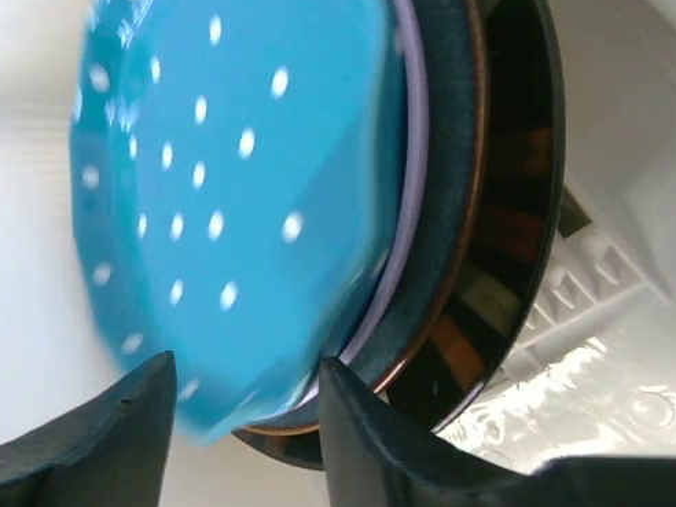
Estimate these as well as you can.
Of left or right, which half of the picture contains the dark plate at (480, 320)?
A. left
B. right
B. right

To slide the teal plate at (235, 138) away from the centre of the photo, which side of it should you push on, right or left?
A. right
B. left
A. right

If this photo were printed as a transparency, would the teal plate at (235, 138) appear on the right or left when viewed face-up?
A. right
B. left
B. left

